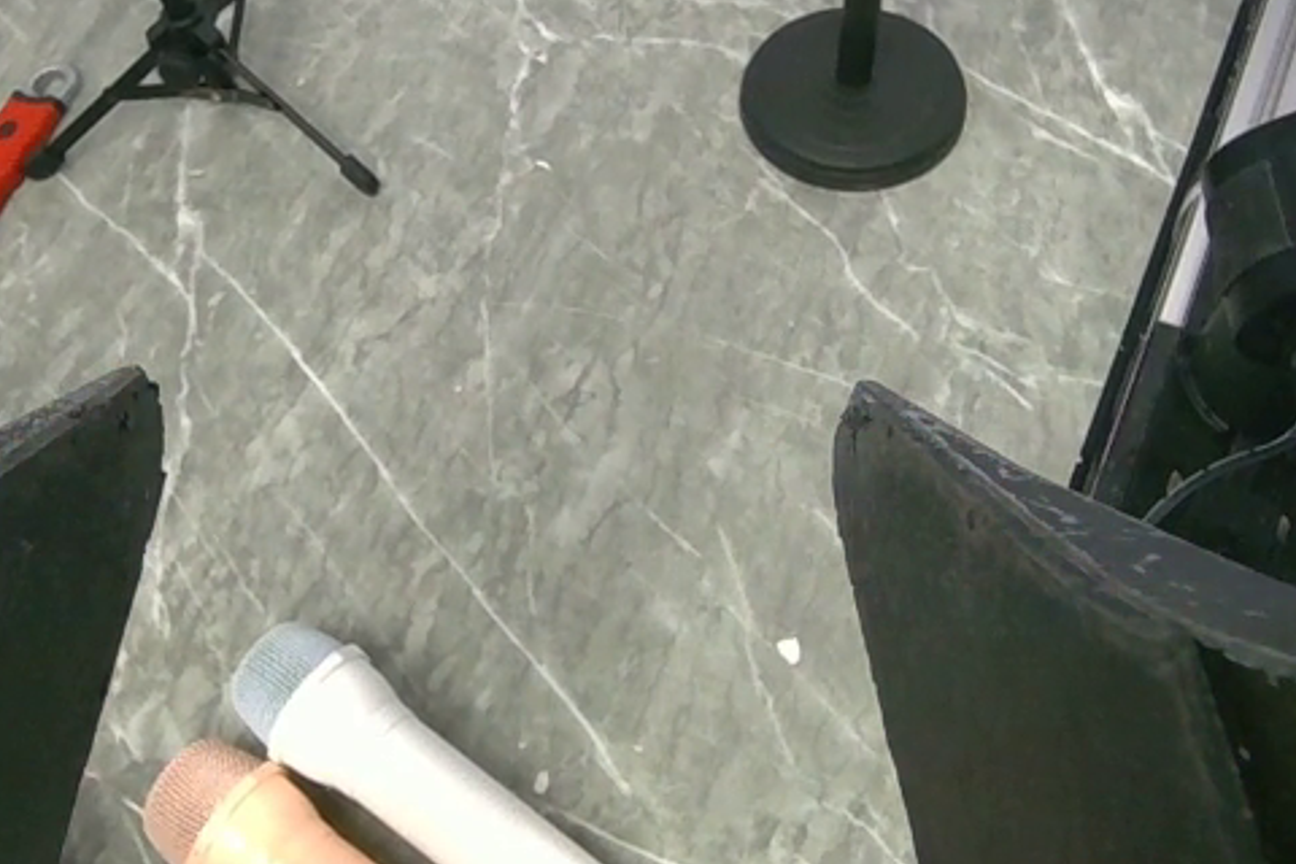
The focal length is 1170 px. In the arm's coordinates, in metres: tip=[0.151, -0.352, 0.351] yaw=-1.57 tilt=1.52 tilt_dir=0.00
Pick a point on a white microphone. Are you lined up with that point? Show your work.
White microphone: at (330, 719)
Going straight down, the gripper lands at: (634, 855)
Gap right in the image ≈ -0.105 m
Gap up in the image ≈ 0.038 m
Image right, in the arm's axes = (cos(yaw), sin(yaw)) = (cos(-1.57), sin(-1.57)) = (0.001, -1.000)
Image up, in the arm's axes = (-sin(yaw), cos(yaw)) = (1.000, 0.001)
Move = gap right × image right + gap up × image up = -0.105 × (0.001, -1.000) + 0.038 × (1.000, 0.001) = (0.038, 0.105) m
Goal = tip + move = (0.151, -0.352) + (0.038, 0.105) = (0.189, -0.247) m
Length of the move = √(0.038² + 0.105²) = 0.112 m
Lined up (within 0.02 m)? 0.112 ≥ 0.02, so no
